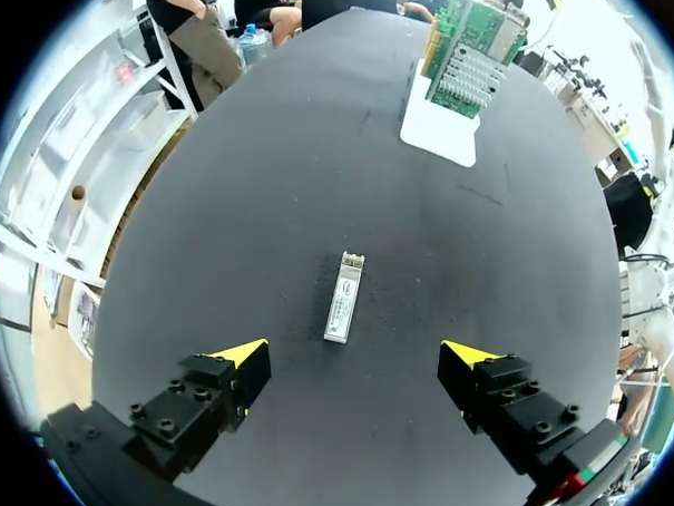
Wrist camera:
Camera distance of the point at x=381, y=94? 22.4 centimeters
Camera distance of the module at x=344, y=295? 14.3 centimeters
Camera distance of the point at x=397, y=67? 25.5 centimeters
Camera distance of the point at x=466, y=327? 14.6 centimeters
